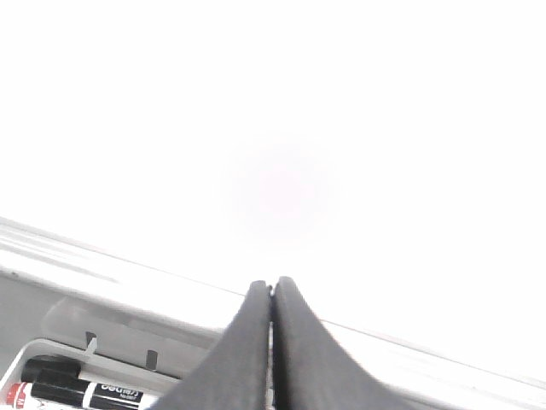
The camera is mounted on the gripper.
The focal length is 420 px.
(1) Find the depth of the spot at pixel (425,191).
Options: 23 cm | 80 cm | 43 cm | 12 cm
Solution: 23 cm
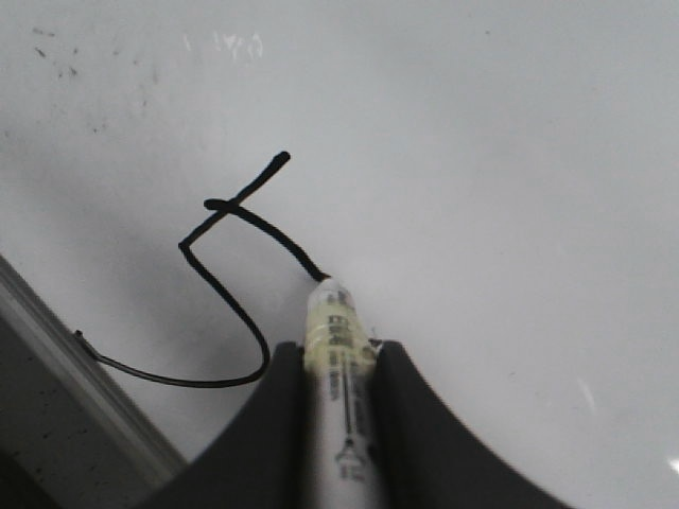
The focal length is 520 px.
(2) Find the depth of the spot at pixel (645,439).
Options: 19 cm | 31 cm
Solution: 19 cm
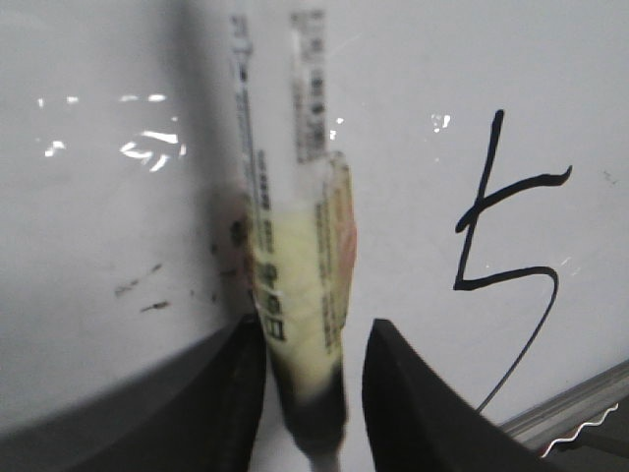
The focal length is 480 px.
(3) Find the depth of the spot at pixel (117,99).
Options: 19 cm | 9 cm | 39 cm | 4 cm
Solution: 9 cm
